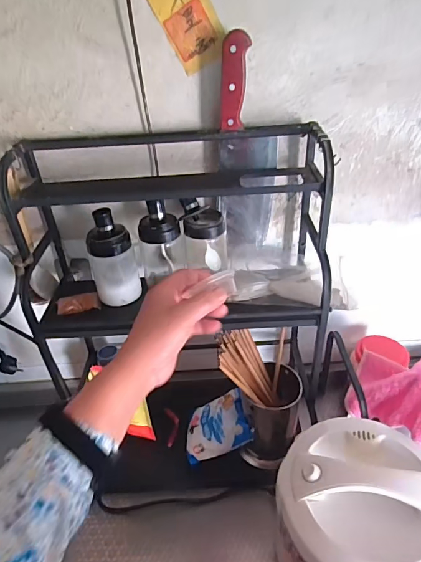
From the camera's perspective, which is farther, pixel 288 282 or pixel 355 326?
pixel 355 326

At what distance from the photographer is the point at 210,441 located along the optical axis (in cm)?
68.0

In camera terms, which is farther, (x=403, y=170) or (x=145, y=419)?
(x=145, y=419)

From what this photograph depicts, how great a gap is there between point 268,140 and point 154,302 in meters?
0.276

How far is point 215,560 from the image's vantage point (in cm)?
80.4

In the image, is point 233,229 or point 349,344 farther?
point 349,344

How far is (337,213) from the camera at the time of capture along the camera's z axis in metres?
0.610

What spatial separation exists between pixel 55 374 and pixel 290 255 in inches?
16.50

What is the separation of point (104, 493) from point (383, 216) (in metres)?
0.731

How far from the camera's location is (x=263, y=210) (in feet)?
1.895

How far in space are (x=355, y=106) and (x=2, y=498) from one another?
1.912 feet

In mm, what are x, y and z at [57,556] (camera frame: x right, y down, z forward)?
(-114, 204, 287)

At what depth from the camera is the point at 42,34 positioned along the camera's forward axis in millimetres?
475

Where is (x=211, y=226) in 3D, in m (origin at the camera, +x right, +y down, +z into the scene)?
(0.001, -0.077, 0.548)

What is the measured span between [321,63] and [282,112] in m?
0.074

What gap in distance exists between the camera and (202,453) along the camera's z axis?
2.247 feet

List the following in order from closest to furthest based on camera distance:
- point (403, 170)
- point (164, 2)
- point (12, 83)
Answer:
point (164, 2) → point (12, 83) → point (403, 170)

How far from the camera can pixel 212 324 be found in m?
0.457

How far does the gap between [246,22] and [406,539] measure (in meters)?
0.630

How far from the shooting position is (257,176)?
0.545m

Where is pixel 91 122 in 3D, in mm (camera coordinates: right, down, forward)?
(-164, -219, 535)

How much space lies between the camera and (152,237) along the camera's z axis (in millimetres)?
558

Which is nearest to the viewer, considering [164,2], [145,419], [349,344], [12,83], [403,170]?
[164,2]
